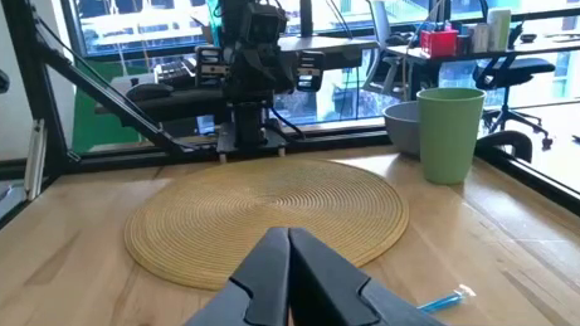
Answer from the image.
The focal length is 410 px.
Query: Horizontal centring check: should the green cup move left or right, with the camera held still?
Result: Left
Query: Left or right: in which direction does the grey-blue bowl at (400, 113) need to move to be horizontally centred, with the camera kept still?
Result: Left
